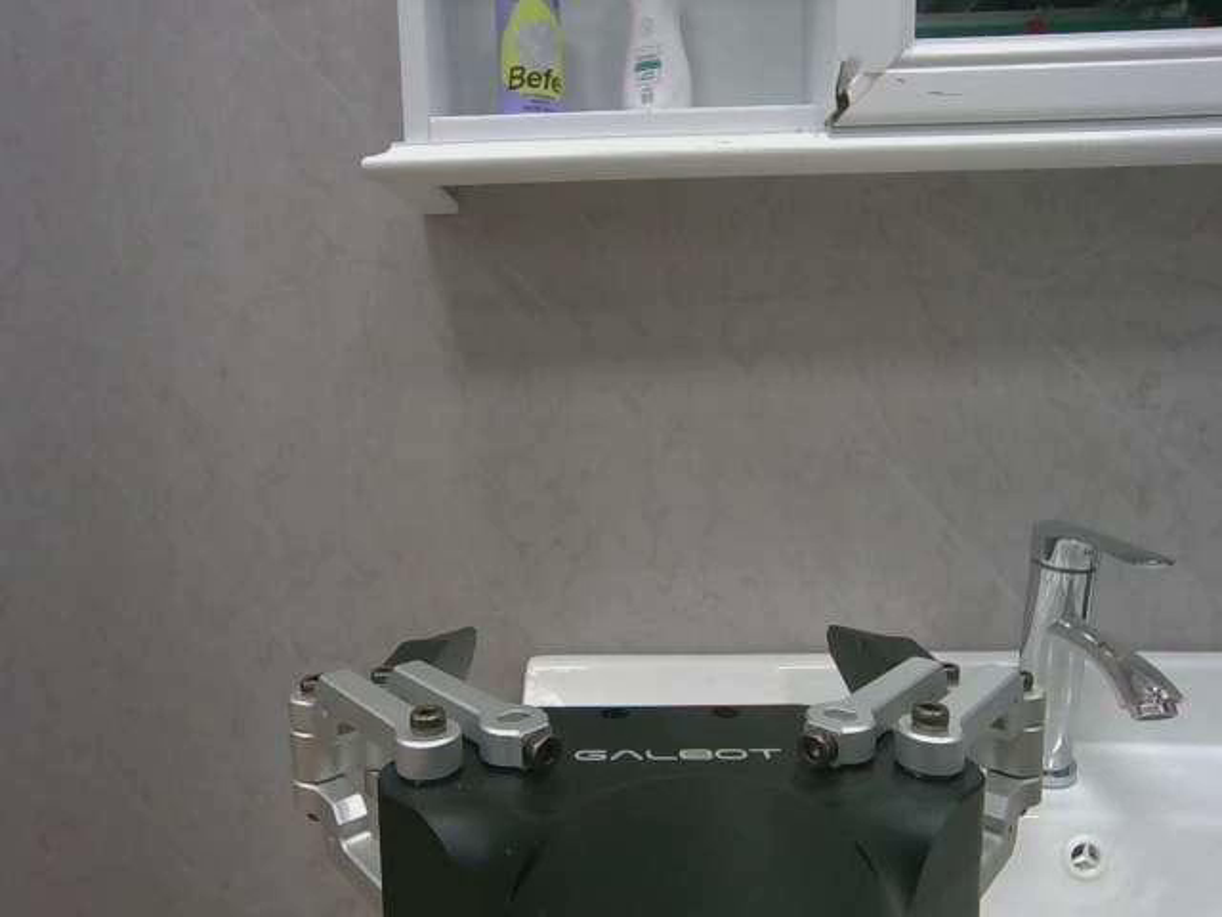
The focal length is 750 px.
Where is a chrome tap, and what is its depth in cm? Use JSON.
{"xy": [1066, 549], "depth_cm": 50.5}
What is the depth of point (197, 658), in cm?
64.8
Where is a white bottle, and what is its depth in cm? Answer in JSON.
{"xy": [659, 71], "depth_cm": 50.0}
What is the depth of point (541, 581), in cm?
62.4
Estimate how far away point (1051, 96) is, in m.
0.449
